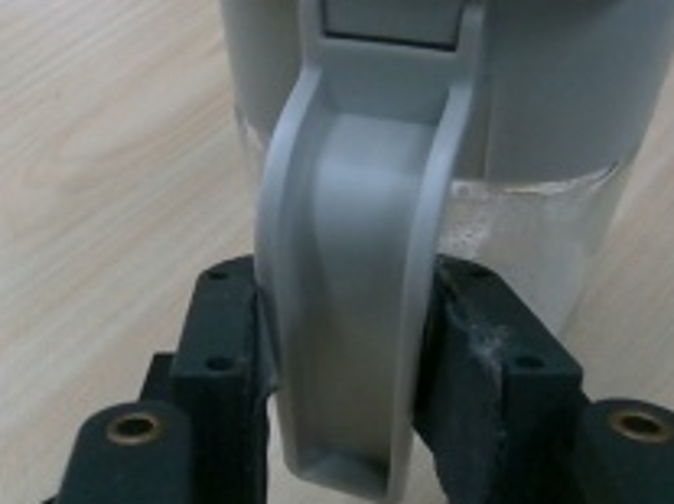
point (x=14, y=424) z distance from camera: 16.2 cm
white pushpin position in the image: no white pushpin visible
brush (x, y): not visible
